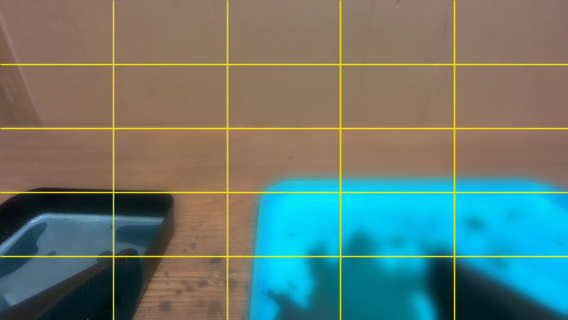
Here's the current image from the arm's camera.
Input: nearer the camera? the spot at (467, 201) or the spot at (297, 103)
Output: the spot at (467, 201)
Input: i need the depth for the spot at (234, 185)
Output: approximately 425 millimetres
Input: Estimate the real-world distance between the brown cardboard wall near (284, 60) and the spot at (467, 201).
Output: approximately 380 millimetres
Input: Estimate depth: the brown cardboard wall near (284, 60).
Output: approximately 553 millimetres
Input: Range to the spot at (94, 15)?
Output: approximately 513 millimetres
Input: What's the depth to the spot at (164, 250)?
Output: approximately 310 millimetres
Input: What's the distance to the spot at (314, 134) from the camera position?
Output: approximately 580 millimetres
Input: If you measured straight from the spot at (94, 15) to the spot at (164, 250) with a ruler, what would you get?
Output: approximately 453 millimetres
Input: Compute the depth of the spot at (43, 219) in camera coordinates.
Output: approximately 347 millimetres
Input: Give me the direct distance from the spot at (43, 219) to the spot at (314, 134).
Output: approximately 434 millimetres
